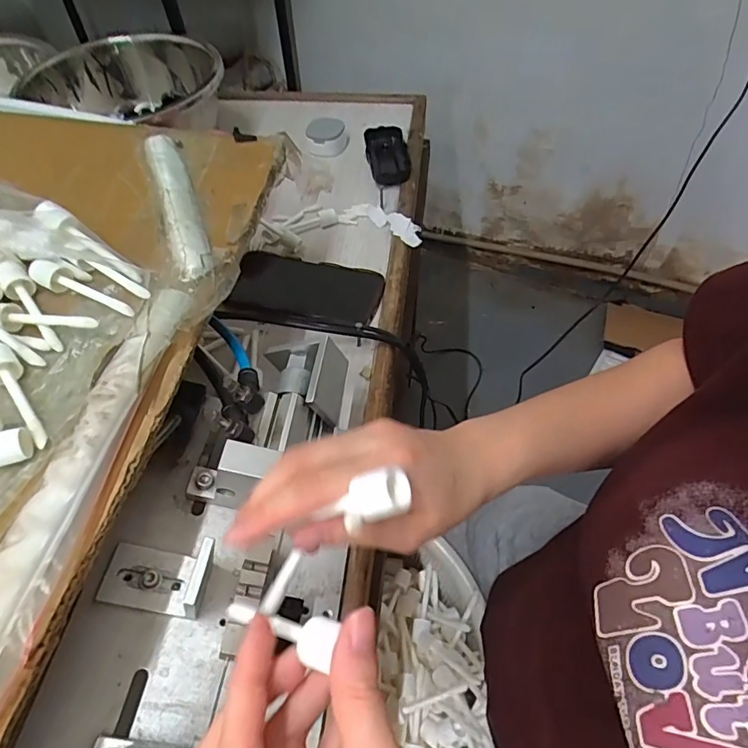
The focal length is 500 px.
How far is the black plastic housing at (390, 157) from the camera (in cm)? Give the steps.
Edge pixels: (386, 126), (386, 187)
True size ≈ 8.4 cm
Size in the image = 187 − 126 = 61 px
Distance from the camera = focal length × true size / size in the image = 500 × 8.4 / 61 = 68.9 cm
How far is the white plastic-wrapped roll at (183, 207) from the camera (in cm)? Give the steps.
Edge pixels: (159, 133), (197, 279)
True size ≈ 11.8 cm
Size in the image = √((197 − 159)² + (279 − 133)²) = 151 px
Distance from the camera = focal length × true size / size in the image = 500 × 11.8 / 151 = 39.1 cm
